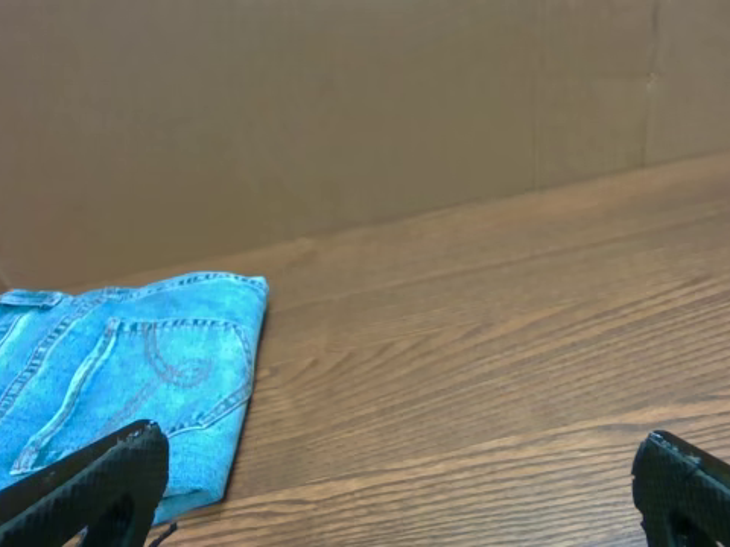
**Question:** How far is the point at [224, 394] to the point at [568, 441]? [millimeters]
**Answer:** 226

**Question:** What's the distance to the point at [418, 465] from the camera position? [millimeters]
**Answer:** 294

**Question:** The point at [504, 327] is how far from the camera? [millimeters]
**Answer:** 390

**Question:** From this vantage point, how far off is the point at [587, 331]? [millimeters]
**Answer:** 362

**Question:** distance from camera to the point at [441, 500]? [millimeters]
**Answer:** 270

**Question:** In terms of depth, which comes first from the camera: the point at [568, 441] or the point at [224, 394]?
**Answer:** point at [568, 441]

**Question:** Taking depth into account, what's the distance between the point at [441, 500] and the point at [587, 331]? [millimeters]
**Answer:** 176

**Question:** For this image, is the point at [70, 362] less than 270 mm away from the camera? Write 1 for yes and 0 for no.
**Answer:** 0

